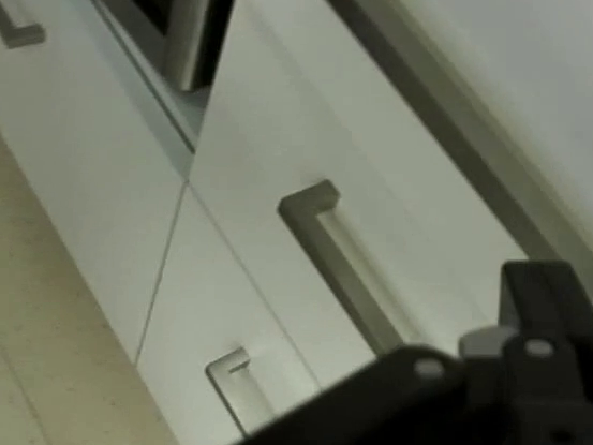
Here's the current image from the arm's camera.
Question: Taking depth into account, what's the distance between the spot at pixel (6, 242) and the spot at pixel (406, 371), in millimetres?
Answer: roughly 1021mm

Question: How far does the spot at pixel (338, 60) lie from the point of view of this shot, in millimetres?
Answer: Estimated at 349mm.

Question: What's the 3D distance the spot at pixel (176, 279) to the spot at pixel (173, 164), in millimetres?
Answer: It comes to 130mm.

Question: What's the straight distance from the spot at pixel (338, 60) over to the spot at pixel (251, 328), in millimetres?
Answer: Estimated: 319mm.

Question: quick check: the spot at pixel (6, 242) or the spot at pixel (173, 164) closer to cam?
Answer: It's the spot at pixel (173, 164).

